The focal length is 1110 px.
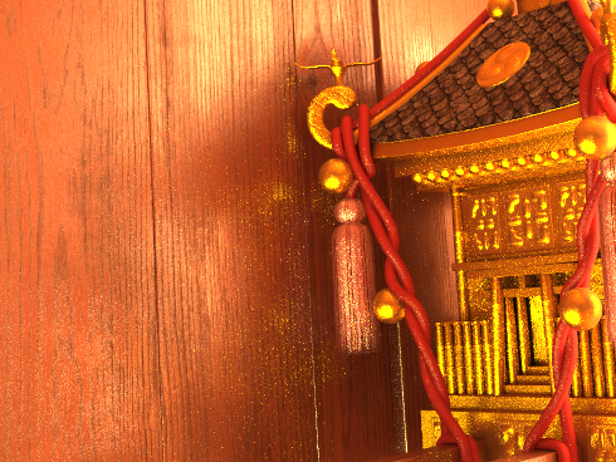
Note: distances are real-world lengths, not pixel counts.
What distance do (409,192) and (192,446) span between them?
55cm

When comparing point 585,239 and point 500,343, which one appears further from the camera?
point 500,343

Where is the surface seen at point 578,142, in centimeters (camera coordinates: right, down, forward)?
(32, -10, 128)

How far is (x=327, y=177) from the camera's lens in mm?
1650

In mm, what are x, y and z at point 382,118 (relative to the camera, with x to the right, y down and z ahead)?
(112, -170, 1677)

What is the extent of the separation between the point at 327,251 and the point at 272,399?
0.24 meters

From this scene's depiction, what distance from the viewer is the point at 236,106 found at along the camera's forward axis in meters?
1.64

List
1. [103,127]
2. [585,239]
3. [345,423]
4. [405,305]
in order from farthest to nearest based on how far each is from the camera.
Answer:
[345,423] > [405,305] > [103,127] > [585,239]

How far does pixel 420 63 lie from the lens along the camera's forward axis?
5.59 feet

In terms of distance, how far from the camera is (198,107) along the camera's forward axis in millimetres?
1603

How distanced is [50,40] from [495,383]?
754 mm

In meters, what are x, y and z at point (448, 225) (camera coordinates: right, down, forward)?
(0.24, -0.01, 1.90)

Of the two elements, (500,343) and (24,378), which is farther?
(500,343)

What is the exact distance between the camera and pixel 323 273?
172 centimetres

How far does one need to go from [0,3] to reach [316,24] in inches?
19.8

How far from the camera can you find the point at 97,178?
150cm

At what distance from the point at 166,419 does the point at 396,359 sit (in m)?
0.42

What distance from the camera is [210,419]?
1.58 m

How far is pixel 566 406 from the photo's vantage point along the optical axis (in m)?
1.40

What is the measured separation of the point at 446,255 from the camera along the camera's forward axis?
188cm

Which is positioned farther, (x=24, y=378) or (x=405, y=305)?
(x=405, y=305)

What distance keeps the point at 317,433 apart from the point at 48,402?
42cm

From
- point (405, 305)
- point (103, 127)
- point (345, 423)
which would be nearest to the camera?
point (103, 127)
